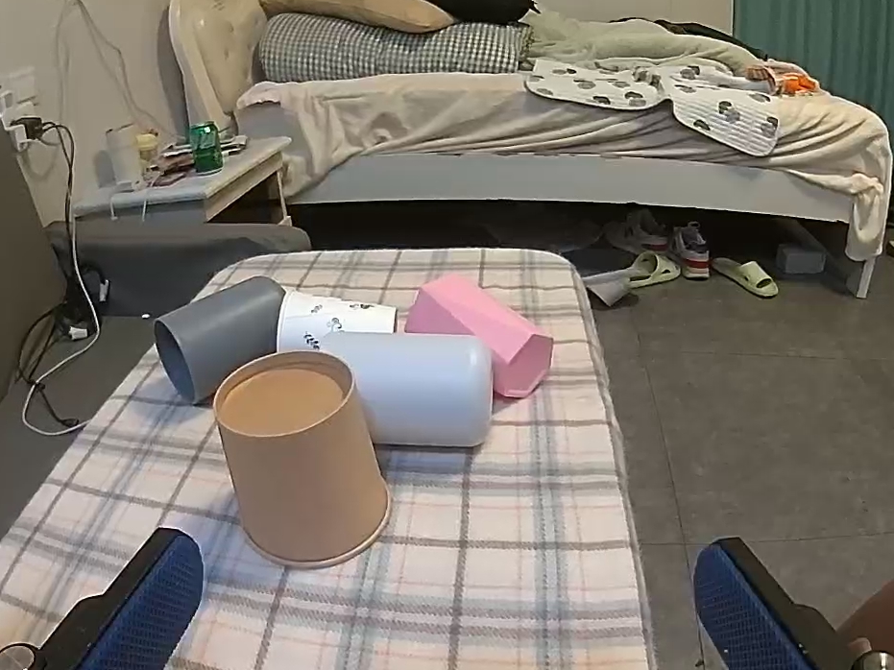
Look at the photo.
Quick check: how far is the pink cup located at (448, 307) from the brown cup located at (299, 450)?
7.3 in
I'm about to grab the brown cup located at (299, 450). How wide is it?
2.8 in
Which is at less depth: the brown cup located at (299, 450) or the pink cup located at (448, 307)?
The brown cup
